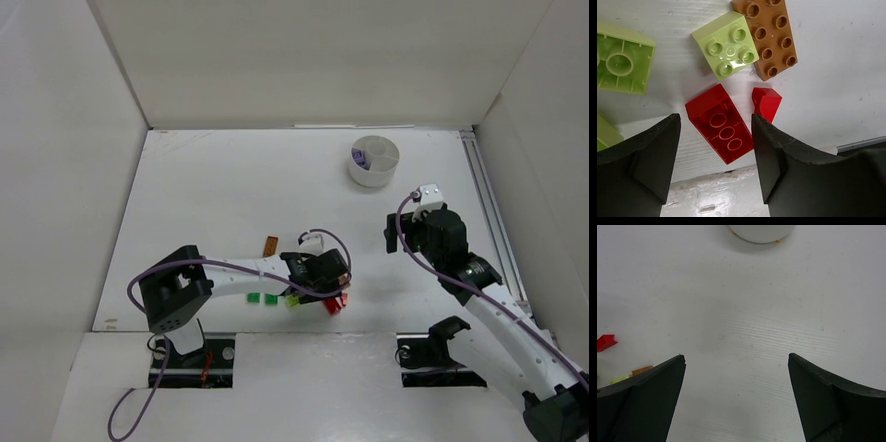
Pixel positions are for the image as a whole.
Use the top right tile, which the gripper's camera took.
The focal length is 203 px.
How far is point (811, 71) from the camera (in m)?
0.180
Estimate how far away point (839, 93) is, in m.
0.209
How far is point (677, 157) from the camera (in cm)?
18.3
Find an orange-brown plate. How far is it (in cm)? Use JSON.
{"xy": [768, 28], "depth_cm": 13.5}
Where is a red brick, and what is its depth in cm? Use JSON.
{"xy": [720, 130], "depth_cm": 15.3}
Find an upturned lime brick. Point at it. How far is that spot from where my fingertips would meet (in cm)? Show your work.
Where the fingertips would meet: pixel (714, 117), depth ≈ 14.9 cm
Upturned lime brick: pixel (602, 60), depth ≈ 10.6 cm
Forward = object depth - fingertip depth = 10.6 - 14.9 = -4.3 cm
Right of the fingertips ≈ -5.8 cm
Down from the fingertips ≈ -3.5 cm
Straight-line distance = √(forward² + right² + down²) = √((-4.3)² + (-5.8)² + (-3.5)²) = 8.0 cm
